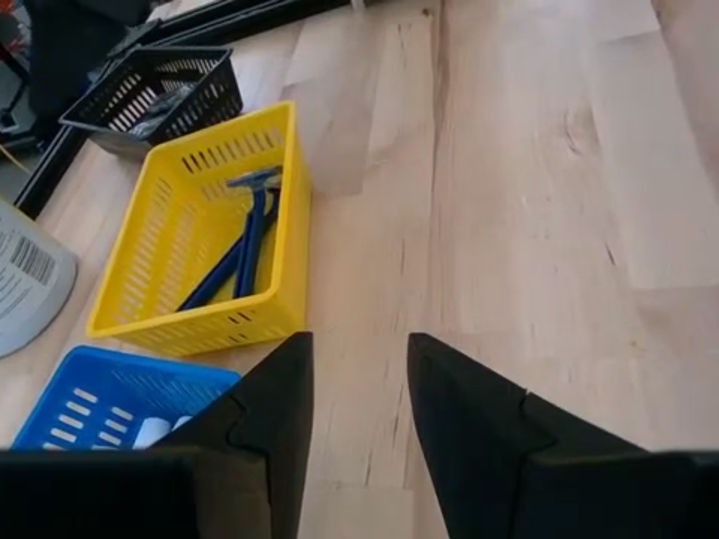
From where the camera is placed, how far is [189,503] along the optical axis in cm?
3.5

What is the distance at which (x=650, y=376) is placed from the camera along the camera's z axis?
203 mm

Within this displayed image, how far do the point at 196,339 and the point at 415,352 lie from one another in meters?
0.182

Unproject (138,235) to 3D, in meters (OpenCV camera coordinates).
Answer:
(-0.136, -0.021, 0.288)

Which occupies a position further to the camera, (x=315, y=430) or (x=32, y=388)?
(x=32, y=388)

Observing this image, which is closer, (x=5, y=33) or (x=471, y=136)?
(x=471, y=136)

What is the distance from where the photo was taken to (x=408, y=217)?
293 millimetres

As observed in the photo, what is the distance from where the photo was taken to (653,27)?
0.321 m

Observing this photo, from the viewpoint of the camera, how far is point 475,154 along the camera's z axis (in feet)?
1.002

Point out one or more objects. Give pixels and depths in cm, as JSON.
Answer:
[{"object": "tabletop", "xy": [554, 225], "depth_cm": 25.8}, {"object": "yellow bin", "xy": [183, 325], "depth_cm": 23.2}]

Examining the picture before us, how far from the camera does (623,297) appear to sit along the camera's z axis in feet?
0.738

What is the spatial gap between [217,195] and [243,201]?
0.81 inches

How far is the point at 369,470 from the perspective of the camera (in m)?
0.214

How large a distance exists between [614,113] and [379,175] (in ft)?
0.458

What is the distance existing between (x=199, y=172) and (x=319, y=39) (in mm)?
212

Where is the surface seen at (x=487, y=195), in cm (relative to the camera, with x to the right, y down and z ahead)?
(7.2, -4.2, 28.4)

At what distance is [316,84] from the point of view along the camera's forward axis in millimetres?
416

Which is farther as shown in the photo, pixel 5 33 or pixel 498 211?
pixel 5 33
